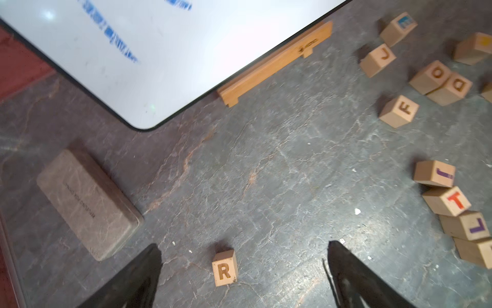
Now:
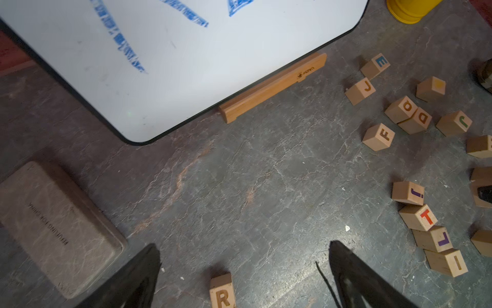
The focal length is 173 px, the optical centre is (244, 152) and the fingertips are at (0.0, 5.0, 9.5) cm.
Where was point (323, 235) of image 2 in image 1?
[329, 218]
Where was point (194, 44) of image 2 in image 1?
[180, 29]
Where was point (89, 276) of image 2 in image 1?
[112, 244]
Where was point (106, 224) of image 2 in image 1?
[125, 202]
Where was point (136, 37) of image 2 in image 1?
[124, 28]
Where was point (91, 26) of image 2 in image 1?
[82, 23]
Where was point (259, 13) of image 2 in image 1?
out of view
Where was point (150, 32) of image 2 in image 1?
[136, 22]
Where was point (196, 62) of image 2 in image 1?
[186, 47]
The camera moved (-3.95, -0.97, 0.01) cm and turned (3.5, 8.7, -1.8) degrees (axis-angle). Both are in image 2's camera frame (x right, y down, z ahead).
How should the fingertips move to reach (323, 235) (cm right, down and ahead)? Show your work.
Match in image 1: (329, 218)
Lens distortion: small
Without the rotation = (329, 218) rotated by (-3.5, -8.7, 1.8) degrees = (298, 228)
Disparity in x = 298 − 323 = -25 px
Pixels from centre = 298 − 244 = 54 px
Depth = (focal length × move right − pixels from centre × move ahead) ÷ disparity = (173 × (-3.95) − 54 × 0.01) ÷ (-25) = (-683.35 − 0.54) ÷ (-25) = -683.89 ÷ (-25) = 27.4 cm
Right of the camera ≈ 12.6 cm
Down from the camera ≈ 12.3 cm
Offset = (right, down, depth) − fingertips = (12.6, 12.3, 27.4) − (0.0, 5.0, 9.5) = (12.6, 7.3, 17.9) cm
Would the fingertips close on that exact spot? no
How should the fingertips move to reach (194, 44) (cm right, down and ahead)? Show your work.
Match in image 1: (180, 29)
Lens distortion: small
Without the rotation = (180, 29) rotated by (-3.5, -8.7, 1.8) degrees = (156, 34)
Disparity in x = 156 − 194 = -38 px
Pixels from centre = 156 − 244 = -88 px
Depth = (focal length × move right − pixels from centre × move ahead) ÷ disparity = (173 × (-3.95) − (-88) × 0.01) ÷ (-38) = (-683.35 − (-0.88)) ÷ (-38) = -682.47 ÷ (-38) = 18.0 cm
Right of the camera ≈ -5.2 cm
Down from the camera ≈ -10.6 cm
Offset = (right, down, depth) − fingertips = (-5.2, -10.6, 18.0) − (0.0, 5.0, 9.5) = (-5.2, -15.6, 8.5) cm
Would the fingertips close on that exact spot? no
